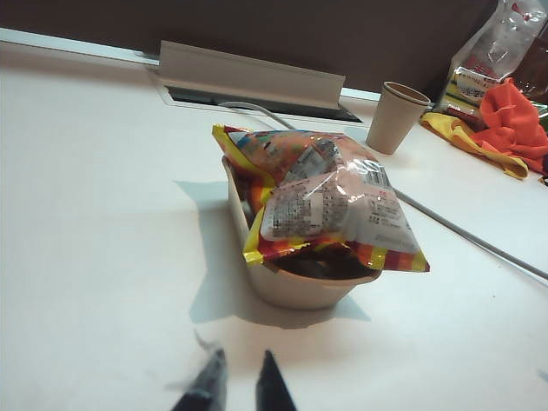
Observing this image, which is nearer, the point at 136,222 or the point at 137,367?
the point at 137,367

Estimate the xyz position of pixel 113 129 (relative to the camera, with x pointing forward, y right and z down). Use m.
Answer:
(0.455, -0.183, -0.087)

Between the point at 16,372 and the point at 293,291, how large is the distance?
0.552 ft

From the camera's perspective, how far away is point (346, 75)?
0.83m

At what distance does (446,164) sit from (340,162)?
0.51 metres

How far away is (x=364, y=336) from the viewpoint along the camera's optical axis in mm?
307

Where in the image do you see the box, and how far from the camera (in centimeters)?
[300, 283], 27.0 centimeters

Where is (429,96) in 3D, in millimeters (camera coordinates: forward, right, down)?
(964, 381, -268)

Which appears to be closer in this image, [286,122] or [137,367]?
[137,367]

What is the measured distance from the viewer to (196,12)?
0.63 m

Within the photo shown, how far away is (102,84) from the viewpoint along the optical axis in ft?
1.79

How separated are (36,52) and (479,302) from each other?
2.141ft

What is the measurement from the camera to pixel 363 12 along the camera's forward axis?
750mm

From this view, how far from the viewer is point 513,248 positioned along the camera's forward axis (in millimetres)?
516

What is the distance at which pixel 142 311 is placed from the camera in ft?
0.88

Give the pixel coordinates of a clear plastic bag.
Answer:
(496,49)

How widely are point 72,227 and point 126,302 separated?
0.284 feet

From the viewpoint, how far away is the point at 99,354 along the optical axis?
0.765ft

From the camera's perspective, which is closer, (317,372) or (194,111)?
(317,372)
